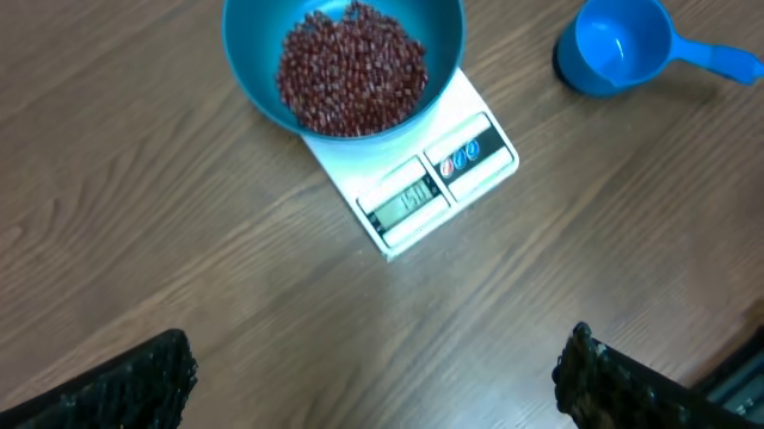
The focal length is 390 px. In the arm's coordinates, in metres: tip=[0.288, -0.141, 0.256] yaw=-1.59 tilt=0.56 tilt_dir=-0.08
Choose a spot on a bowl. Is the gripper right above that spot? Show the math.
Bowl: pixel (245, 72)
Spot straight below the gripper: (371, 282)
Offset right in the image: about -0.093 m
Offset up in the image: about 0.155 m
Image right, in the arm's axes = (cos(yaw), sin(yaw)) = (cos(-1.59), sin(-1.59)) = (-0.019, -1.000)
Image up, in the arm's axes = (-sin(yaw), cos(yaw)) = (1.000, -0.019)
Move = offset right * image right + offset up * image up = -0.093 * (-0.019, -1.000) + 0.155 * (1.000, -0.019) = (0.157, 0.090) m
New position = tip + move = (0.288, -0.141) + (0.157, 0.090) = (0.445, -0.051) m
Distance to move = sqrt(0.157^2 + 0.090^2) = 0.181 m
Lined up (within 0.02 m)? 0.181 >= 0.02, so no
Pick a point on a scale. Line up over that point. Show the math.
Scale: pixel (479, 142)
Spot straight below the gripper: (371, 282)
Offset right in the image: about 0.096 m
Offset up in the image: about 0.128 m
Image right, in the arm's axes = (cos(yaw), sin(yaw)) = (cos(-1.59), sin(-1.59)) = (-0.019, -1.000)
Image up, in the arm's axes = (-sin(yaw), cos(yaw)) = (1.000, -0.019)
Move = offset right * image right + offset up * image up = 0.096 * (-0.019, -1.000) + 0.128 * (1.000, -0.019) = (0.126, -0.098) m
New position = tip + move = (0.288, -0.141) + (0.126, -0.098) = (0.414, -0.239) m
Distance to move = sqrt(0.126^2 + (-0.098)^2) = 0.160 m
Lined up before the move (within 0.02 m)? 0.160 >= 0.02, so no
